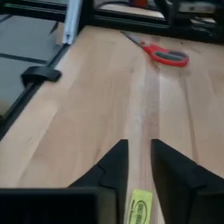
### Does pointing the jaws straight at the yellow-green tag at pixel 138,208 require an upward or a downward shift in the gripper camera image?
Down

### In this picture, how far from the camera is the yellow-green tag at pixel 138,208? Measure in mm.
192 mm

